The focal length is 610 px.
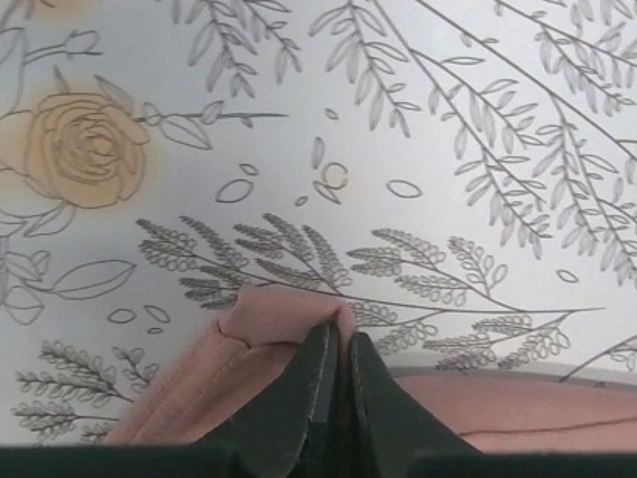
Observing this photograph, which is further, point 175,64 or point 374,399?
point 175,64

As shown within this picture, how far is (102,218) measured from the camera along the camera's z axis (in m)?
0.143

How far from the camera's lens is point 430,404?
154 mm

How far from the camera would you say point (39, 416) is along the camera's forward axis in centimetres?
15.6

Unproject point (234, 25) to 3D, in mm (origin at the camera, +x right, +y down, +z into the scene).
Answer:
(-18, -46, 133)

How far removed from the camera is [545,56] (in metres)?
0.135

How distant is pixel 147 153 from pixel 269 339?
0.052 metres

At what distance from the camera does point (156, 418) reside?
0.154m

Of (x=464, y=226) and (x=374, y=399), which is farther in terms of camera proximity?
(x=464, y=226)

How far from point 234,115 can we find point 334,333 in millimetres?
54

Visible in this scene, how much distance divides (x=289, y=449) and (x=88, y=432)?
0.335 ft

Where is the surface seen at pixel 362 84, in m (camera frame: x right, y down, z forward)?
(0.010, -0.034, 0.136)

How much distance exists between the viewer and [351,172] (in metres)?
0.141

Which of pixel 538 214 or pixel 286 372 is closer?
pixel 286 372

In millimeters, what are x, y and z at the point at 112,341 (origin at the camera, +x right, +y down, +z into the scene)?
(-51, 25, 151)

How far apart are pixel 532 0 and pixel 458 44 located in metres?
0.018

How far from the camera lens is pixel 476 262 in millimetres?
147

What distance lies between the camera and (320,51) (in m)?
0.135

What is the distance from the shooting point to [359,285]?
0.148 metres

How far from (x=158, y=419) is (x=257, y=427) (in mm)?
79

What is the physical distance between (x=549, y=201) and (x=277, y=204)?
0.065 metres
